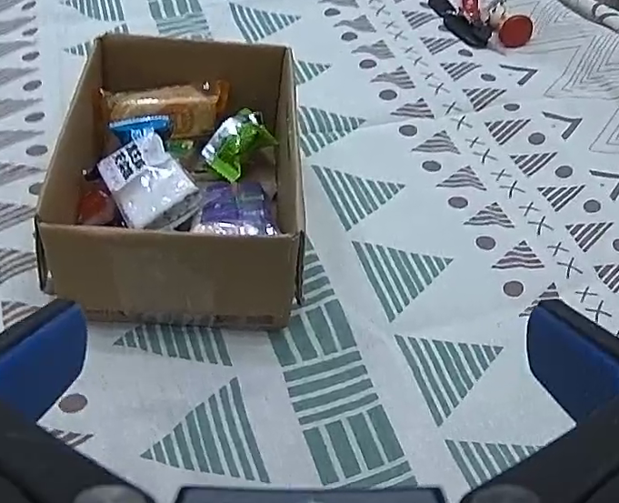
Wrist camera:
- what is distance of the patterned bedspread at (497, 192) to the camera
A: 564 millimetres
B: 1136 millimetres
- A
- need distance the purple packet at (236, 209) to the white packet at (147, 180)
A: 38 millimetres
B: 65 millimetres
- B
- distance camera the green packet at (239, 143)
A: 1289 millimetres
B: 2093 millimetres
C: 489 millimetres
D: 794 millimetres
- C
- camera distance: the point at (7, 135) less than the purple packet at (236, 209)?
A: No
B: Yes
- A
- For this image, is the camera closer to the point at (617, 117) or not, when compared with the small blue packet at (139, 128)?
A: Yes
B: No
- B
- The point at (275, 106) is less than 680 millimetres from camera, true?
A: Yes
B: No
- A
